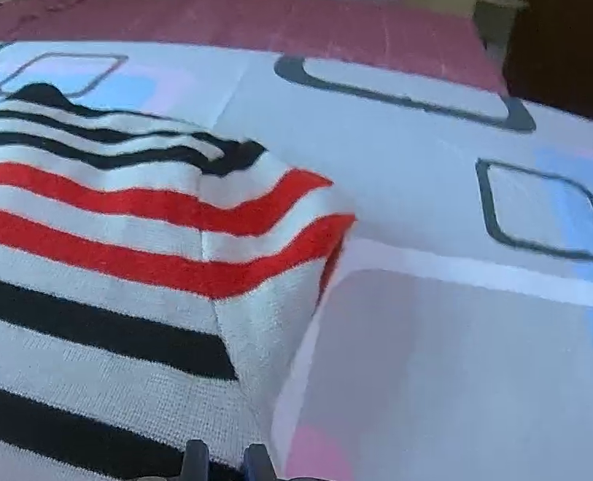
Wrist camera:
Which is at less depth: the spot at pixel (544, 332) or the sweater at (82, 262)?
Answer: The sweater at (82, 262)
Tell me the distance from the viewpoint to the spot at pixel (25, 264). Measure in cm.
Answer: 20.4 centimetres
How much distance separates the camera from the spot at pixel (330, 28)? Measure in cm.
Answer: 149.9 centimetres
The spot at pixel (434, 208) is less than 57 centimetres from camera, true? (Y/N)
Answer: Y
Camera distance of the spot at pixel (152, 377)? Measure in cm.
Answer: 17.9 centimetres
distance from camera to the spot at pixel (544, 51)? Measure in cm.
Answer: 272.3 centimetres
Camera-to-spot at pixel (167, 466) range? Measure in cm.
Answer: 15.8 centimetres
So how far is the spot at pixel (544, 332) from the sweater at (82, 262)? Measure in cm.
Answer: 23.3 centimetres
